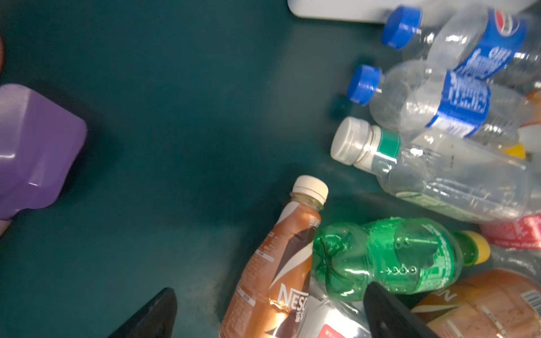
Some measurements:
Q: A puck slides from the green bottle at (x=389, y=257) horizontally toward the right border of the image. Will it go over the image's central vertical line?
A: no
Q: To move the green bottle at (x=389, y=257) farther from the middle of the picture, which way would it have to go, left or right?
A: right
